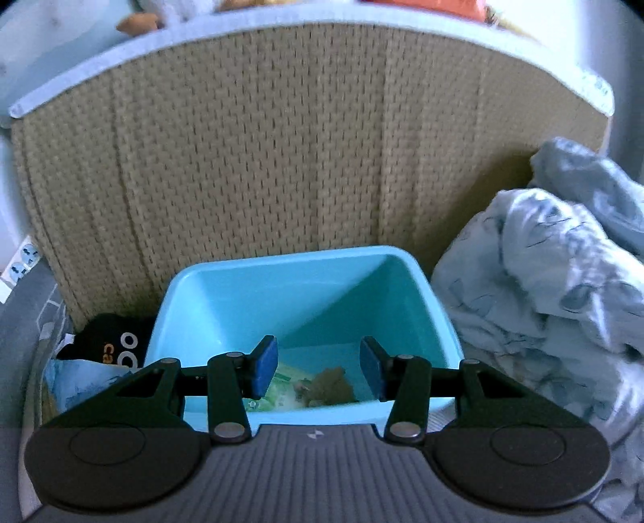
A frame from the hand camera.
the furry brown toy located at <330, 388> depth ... 32.5 cm
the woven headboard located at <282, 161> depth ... 35.2 cm
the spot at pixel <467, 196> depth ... 41.7 cm
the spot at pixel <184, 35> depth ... 23.7 cm
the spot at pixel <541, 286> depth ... 24.2 cm
